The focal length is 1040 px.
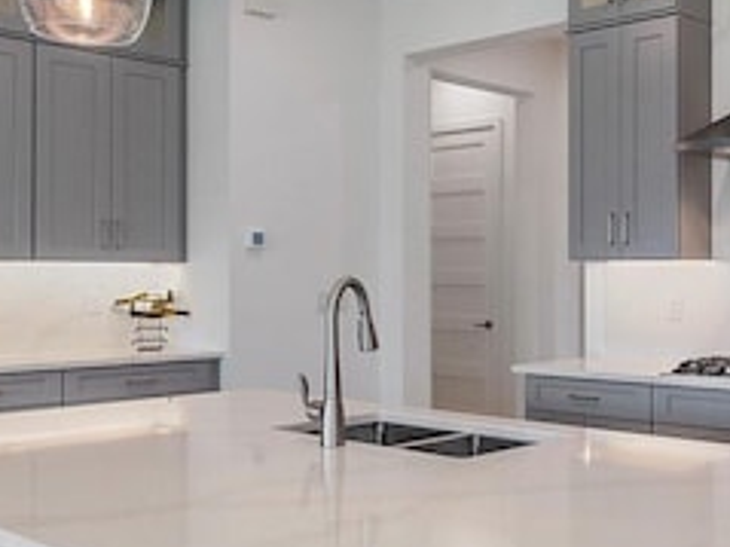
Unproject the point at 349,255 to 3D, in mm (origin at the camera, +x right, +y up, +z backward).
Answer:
(-56, 103, -5899)

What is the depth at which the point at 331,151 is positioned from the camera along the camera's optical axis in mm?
5839

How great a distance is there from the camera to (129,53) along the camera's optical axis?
219 inches

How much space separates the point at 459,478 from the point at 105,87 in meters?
3.99

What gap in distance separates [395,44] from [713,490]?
4505 millimetres

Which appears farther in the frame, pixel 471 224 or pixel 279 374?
pixel 471 224

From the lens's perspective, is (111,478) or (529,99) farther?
(529,99)

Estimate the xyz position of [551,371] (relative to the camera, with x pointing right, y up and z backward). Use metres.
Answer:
(0.80, -0.41, -4.35)

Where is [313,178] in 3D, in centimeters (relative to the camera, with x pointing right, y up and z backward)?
(-25, 51, -576)

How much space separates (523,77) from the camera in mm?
6689

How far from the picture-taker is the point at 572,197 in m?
4.61

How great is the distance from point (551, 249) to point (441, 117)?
1304 mm

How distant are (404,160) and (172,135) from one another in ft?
4.01

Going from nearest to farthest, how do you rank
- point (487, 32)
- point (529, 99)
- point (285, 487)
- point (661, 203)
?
1. point (285, 487)
2. point (661, 203)
3. point (487, 32)
4. point (529, 99)

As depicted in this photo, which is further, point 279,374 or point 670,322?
point 279,374

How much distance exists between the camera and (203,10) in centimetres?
565

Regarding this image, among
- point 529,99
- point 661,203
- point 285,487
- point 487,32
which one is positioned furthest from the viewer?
point 529,99

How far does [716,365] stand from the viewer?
3961 millimetres

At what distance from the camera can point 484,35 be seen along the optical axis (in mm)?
5446

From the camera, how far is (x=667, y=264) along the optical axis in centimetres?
461

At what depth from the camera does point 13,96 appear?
523 cm

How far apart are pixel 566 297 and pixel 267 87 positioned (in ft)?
7.90

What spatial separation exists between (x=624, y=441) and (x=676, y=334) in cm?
236
